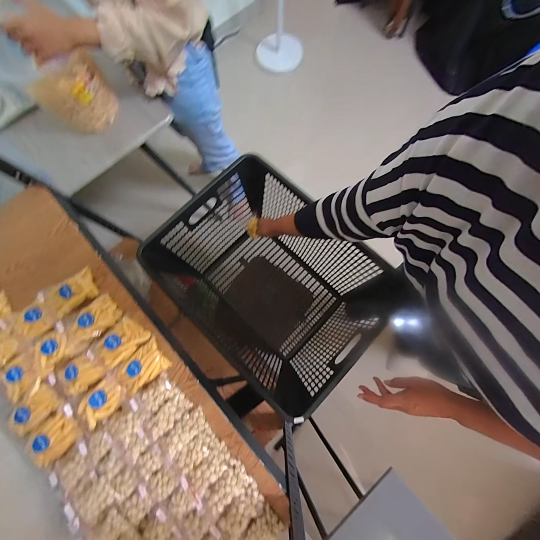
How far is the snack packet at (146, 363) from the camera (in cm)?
44.1
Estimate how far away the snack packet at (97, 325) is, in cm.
46.3
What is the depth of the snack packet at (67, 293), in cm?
47.3
